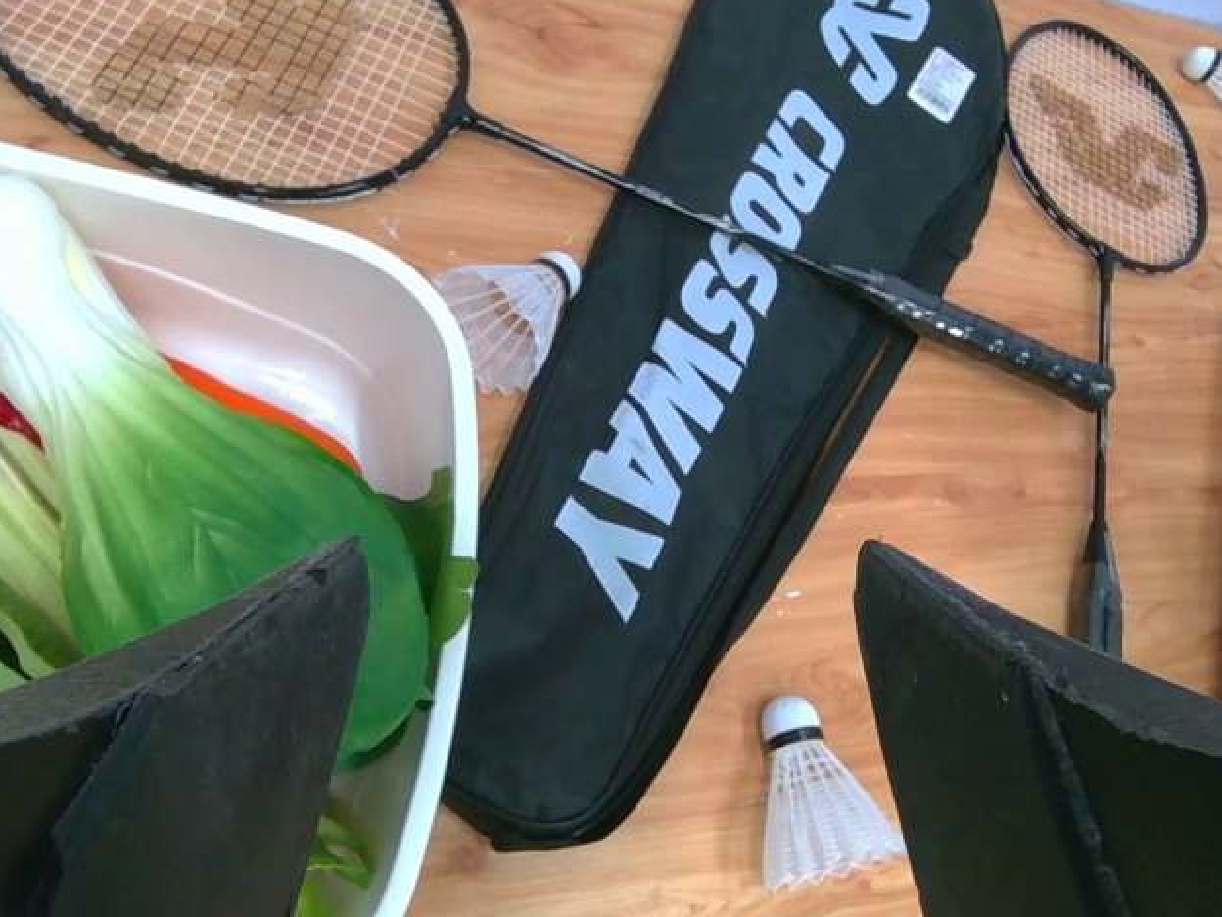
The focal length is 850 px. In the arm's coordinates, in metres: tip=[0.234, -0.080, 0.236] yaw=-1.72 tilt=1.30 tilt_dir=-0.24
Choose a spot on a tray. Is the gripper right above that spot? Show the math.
Tray: at (224, 290)
Going straight down, the gripper lands at: (465, 670)
Error right in the image ≈ -0.103 m
Error up in the image ≈ 0.150 m
Image right, in the arm's axes = (cos(yaw), sin(yaw)) = (cos(-1.72), sin(-1.72)) = (-0.149, -0.989)
Image up, in the arm's axes = (-sin(yaw), cos(yaw)) = (0.989, -0.149)
Move = error right × image right + error up × image up = -0.103 × (-0.149, -0.989) + 0.150 × (0.989, -0.149) = (0.164, 0.080) m
New position = tip + move = (0.234, -0.080) + (0.164, 0.080) = (0.398, 0.000) m
Distance to move = √(0.164² + 0.080²) = 0.182 m
Lined up (within 0.02 m)? 0.182 ≥ 0.02, so no
